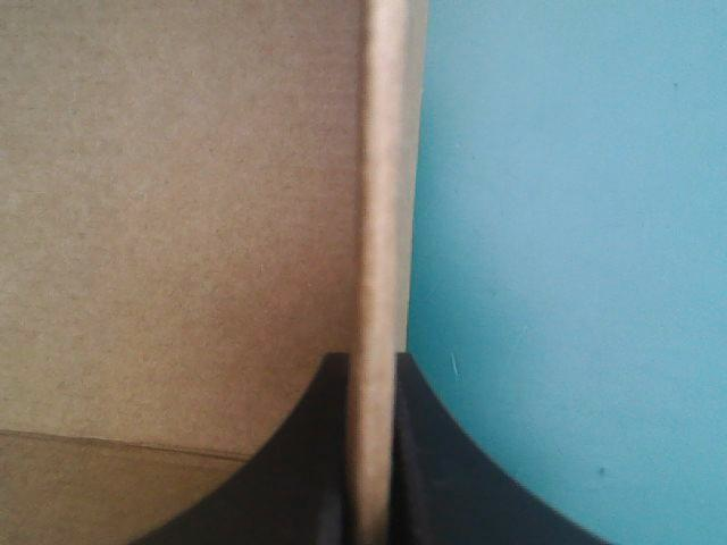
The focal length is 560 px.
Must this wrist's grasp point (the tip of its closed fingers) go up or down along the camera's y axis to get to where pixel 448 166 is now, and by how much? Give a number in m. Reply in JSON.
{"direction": "up", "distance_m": 0.069}

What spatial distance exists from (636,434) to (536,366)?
0.050m

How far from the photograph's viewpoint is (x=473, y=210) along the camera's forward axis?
0.259 meters

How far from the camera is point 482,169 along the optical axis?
25.9 centimetres

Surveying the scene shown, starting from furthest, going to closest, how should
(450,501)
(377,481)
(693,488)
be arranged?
(693,488) > (377,481) > (450,501)

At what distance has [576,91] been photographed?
0.255 meters

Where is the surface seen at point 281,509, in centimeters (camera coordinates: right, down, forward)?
(-0.9, 3.1, 6.5)

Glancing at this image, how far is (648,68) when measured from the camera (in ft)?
0.823

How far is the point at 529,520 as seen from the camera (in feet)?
0.211

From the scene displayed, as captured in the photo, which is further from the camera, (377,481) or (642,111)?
(642,111)

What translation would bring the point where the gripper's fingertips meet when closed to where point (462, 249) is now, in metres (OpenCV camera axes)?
(0.045, -0.031, 0.137)

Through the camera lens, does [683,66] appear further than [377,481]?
Yes

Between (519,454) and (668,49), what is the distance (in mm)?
192

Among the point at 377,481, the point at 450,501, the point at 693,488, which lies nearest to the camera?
the point at 450,501

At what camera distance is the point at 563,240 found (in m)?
0.254

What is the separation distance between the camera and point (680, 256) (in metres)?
0.247

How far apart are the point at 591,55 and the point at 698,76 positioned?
4.6cm

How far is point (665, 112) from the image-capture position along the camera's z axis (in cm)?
25.0

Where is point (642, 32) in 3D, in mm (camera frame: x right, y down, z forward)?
(124, -95, 251)

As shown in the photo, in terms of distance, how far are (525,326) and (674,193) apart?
0.285 feet

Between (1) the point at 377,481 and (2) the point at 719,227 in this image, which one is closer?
(1) the point at 377,481

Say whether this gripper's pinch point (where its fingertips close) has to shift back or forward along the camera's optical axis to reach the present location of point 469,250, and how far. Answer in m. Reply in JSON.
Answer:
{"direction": "forward", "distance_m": 0.136}

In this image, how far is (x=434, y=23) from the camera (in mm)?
264

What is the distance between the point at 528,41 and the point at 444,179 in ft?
0.240

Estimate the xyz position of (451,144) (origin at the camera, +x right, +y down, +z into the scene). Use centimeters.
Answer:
(4.2, -4.7, 26.1)

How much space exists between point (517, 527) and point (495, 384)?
20.0 cm

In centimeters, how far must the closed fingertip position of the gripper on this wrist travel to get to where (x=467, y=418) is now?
14.9
